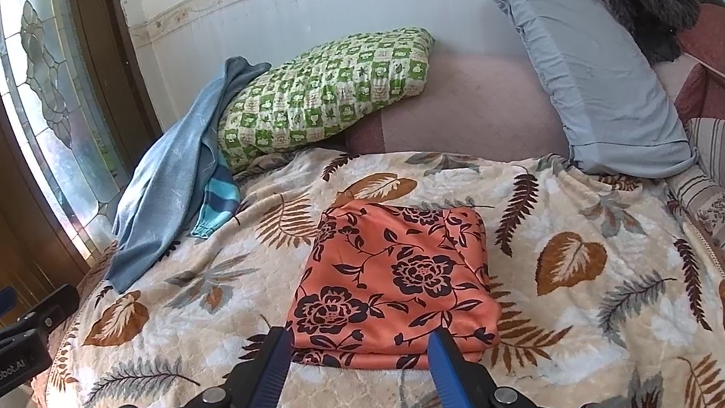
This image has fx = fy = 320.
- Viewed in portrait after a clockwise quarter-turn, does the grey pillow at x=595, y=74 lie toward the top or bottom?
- Bottom
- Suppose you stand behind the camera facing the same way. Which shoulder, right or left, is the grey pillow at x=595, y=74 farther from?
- Left
